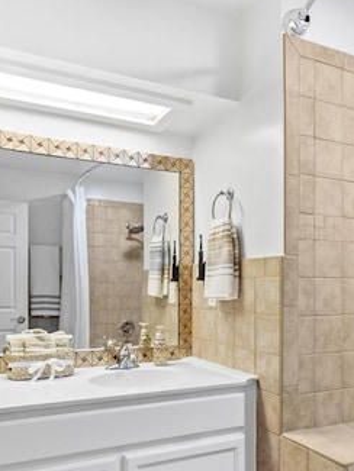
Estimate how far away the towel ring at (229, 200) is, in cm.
210.2
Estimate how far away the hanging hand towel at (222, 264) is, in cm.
199.2
